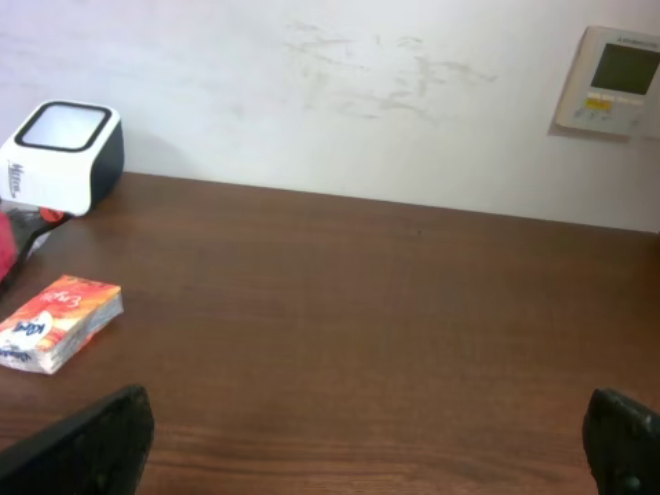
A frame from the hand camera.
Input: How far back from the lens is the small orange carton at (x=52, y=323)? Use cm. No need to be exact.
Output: I'd estimate 31 centimetres.
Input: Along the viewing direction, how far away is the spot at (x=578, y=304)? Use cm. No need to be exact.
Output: 47 centimetres, roughly.
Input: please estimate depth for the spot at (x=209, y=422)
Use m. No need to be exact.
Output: The spot at (x=209, y=422) sits about 0.29 metres away.
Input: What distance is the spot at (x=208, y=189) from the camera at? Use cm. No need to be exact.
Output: The depth is 60 centimetres.
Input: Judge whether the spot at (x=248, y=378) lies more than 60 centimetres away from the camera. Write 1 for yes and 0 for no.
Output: 0
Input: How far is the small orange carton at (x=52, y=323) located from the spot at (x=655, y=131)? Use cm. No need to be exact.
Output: Best guess: 75 centimetres.
